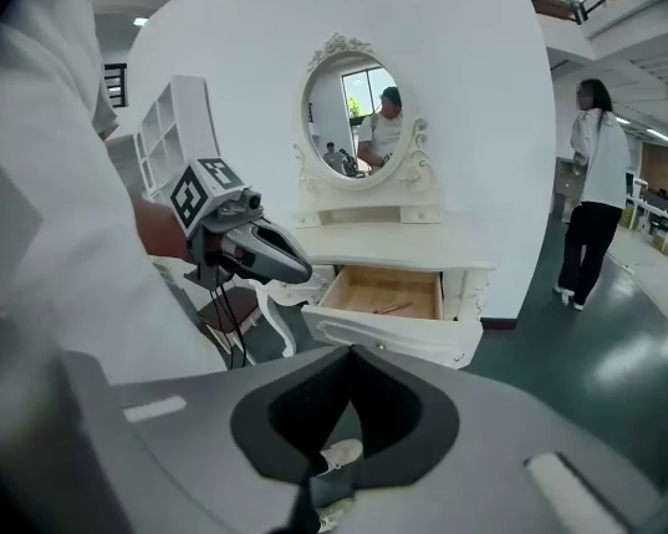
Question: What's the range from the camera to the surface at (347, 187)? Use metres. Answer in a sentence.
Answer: The surface at (347, 187) lies at roughly 0.913 metres from the camera.

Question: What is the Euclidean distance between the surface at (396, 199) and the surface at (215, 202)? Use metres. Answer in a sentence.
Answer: A straight line from the surface at (396, 199) to the surface at (215, 202) would be 0.758 metres long.

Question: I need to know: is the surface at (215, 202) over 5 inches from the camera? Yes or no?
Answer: Yes

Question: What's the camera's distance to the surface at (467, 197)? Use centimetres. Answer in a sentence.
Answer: Along the camera's viewing axis, the surface at (467, 197) is 72.5 centimetres out.

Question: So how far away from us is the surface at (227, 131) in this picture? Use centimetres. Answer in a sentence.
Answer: The surface at (227, 131) lies at roughly 113.0 centimetres from the camera.

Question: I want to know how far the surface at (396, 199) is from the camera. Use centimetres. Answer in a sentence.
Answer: From where the picture was taken, the surface at (396, 199) is about 77.6 centimetres away.

